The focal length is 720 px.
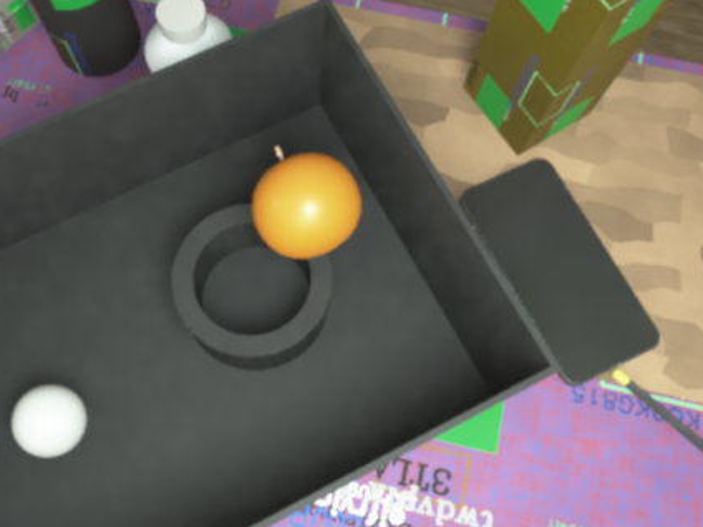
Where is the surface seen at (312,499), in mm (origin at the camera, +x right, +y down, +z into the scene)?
(-19, 116, 355)

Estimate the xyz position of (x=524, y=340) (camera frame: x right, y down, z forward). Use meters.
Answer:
(0.094, 0.042, 0.402)

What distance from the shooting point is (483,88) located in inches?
21.58

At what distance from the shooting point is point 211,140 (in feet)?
1.708

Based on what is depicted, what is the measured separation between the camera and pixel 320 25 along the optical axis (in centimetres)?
46.5

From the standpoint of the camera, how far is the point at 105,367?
0.483 m

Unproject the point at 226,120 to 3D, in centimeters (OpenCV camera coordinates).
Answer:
(-8.8, -10.1, 50.7)

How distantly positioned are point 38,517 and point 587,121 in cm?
48.3

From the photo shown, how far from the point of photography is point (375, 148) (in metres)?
0.485

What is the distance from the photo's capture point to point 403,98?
1.861 feet

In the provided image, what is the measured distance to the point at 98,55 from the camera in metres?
0.527

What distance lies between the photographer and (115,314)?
495mm

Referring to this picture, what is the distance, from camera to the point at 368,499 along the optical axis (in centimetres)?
47.3
